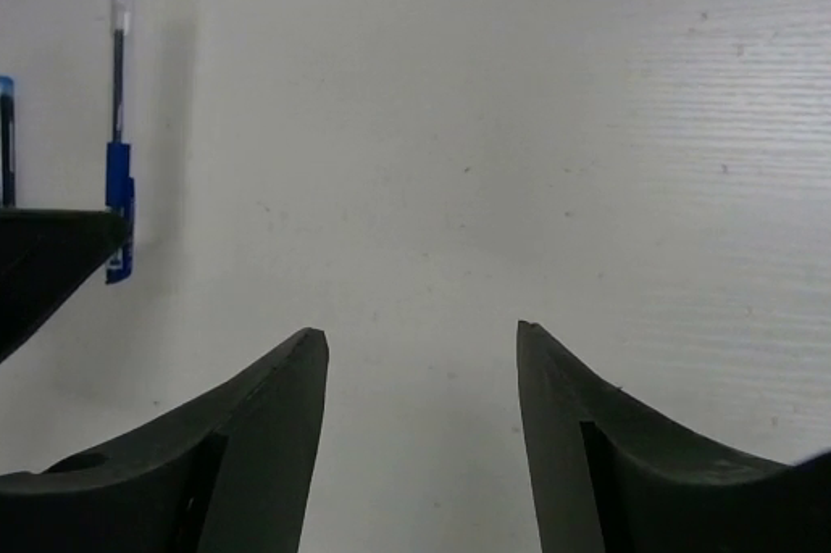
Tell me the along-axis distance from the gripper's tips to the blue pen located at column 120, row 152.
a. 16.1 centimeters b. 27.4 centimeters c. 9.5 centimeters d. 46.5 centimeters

a.

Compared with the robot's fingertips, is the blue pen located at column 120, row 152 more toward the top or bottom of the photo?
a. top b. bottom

a.

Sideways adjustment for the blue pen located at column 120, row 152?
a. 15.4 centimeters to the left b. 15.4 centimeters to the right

a.

